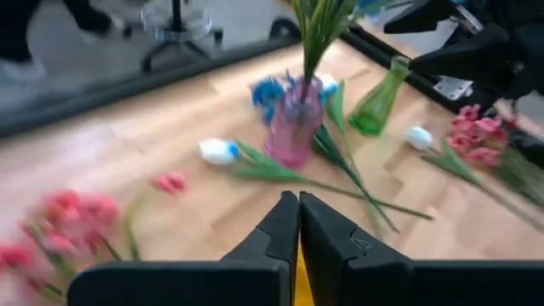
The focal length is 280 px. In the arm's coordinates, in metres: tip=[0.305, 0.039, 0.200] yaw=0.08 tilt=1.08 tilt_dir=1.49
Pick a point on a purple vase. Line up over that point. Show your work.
Purple vase: pixel (297, 119)
Going straight down, the gripper lands: below the image
Gap right in the image ≈ 0.051 m
Gap up in the image ≈ 0.191 m
Image right, in the arm's axes = (cos(yaw), sin(yaw)) = (cos(0.08), sin(0.08)) = (0.997, 0.080)
Image up, in the arm's axes = (-sin(yaw), cos(yaw)) = (-0.080, 0.997)
Move = gap right × image right + gap up × image up = 0.051 × (0.997, 0.080) + 0.191 × (-0.080, 0.997) = (0.036, 0.195) m
Goal = tip + move = (0.305, 0.039) + (0.036, 0.195) = (0.341, 0.234) m
Length of the move = √(0.036² + 0.195²) = 0.198 m
Lined up already (within 0.02 m)? 0.198 ≥ 0.02, so no
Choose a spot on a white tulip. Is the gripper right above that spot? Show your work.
White tulip: pixel (418, 135)
Going straight down, the gripper lands: below the image
Gap right in the image ≈ 0.290 m
Gap up in the image ≈ 0.272 m
Image right, in the arm's axes = (cos(yaw), sin(yaw)) = (cos(0.08), sin(0.08)) = (0.997, 0.080)
Image up, in the arm's axes = (-sin(yaw), cos(yaw)) = (-0.080, 0.997)
Move = gap right × image right + gap up × image up = 0.290 × (0.997, 0.080) + 0.272 × (-0.080, 0.997) = (0.267, 0.294) m
Goal = tip + move = (0.305, 0.039) + (0.267, 0.294) = (0.572, 0.333) m
Length of the move = √(0.267² + 0.294²) = 0.397 m
Lined up (within 0.02 m)? 0.397 ≥ 0.02, so no
